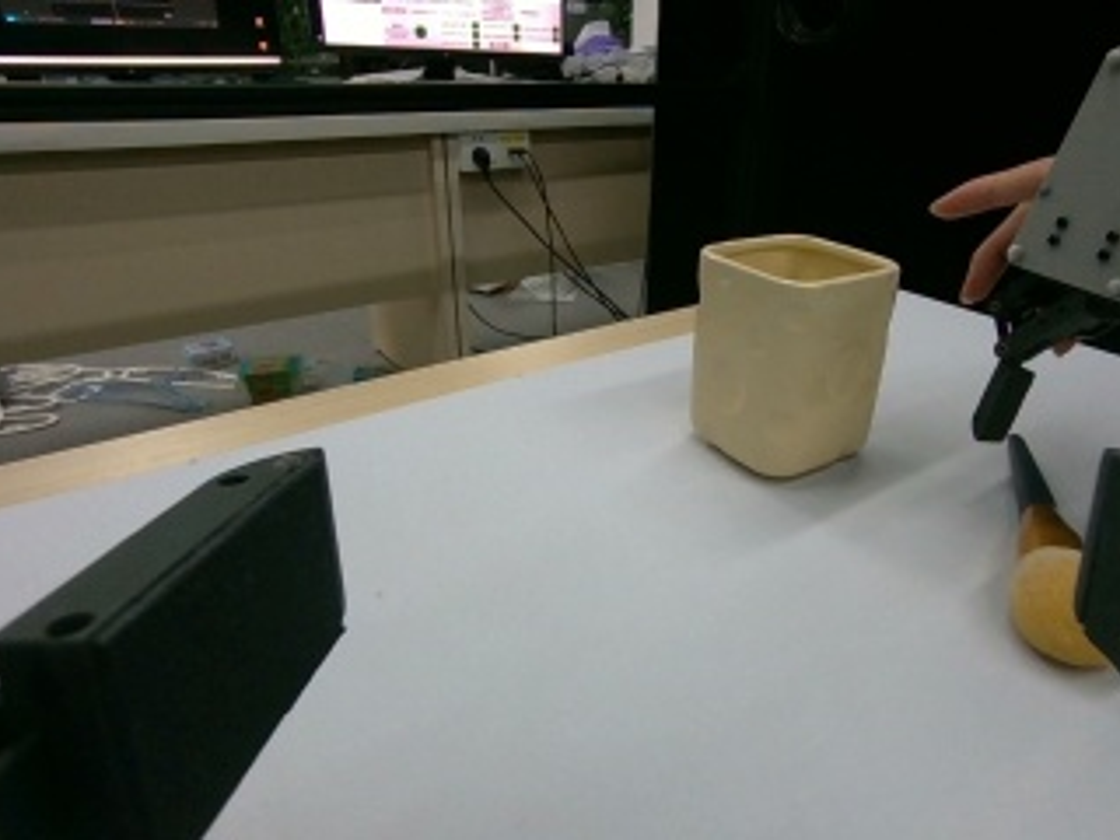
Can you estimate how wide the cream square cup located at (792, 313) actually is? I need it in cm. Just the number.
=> 10.1
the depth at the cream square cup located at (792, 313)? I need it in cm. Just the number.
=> 36.6
